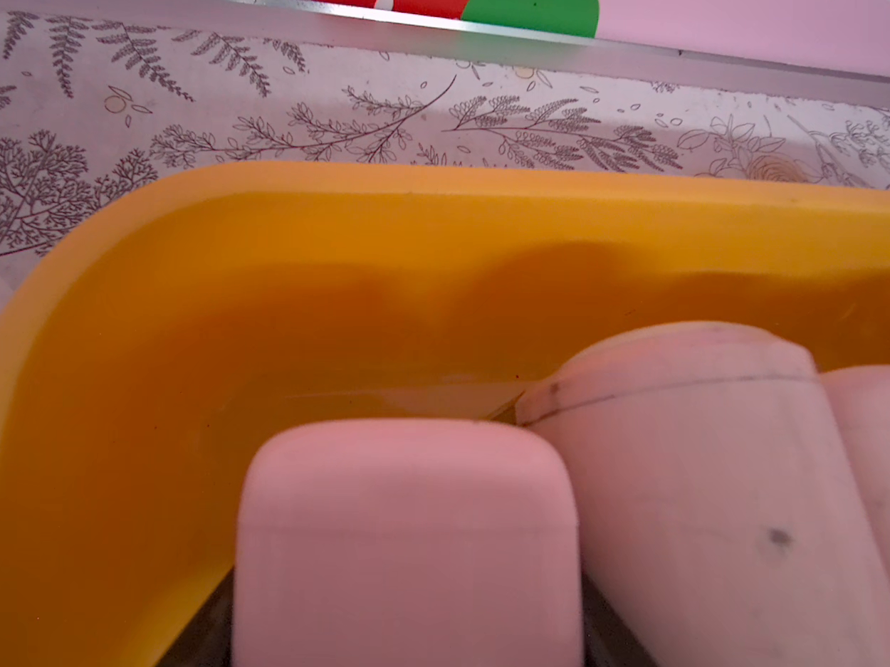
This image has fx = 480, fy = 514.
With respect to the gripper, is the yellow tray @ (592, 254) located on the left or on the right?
My answer: right.
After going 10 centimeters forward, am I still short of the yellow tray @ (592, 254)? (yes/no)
no
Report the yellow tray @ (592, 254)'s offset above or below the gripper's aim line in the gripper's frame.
Looks like 4.3 centimeters up.
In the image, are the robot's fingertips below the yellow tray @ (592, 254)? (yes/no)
Yes.
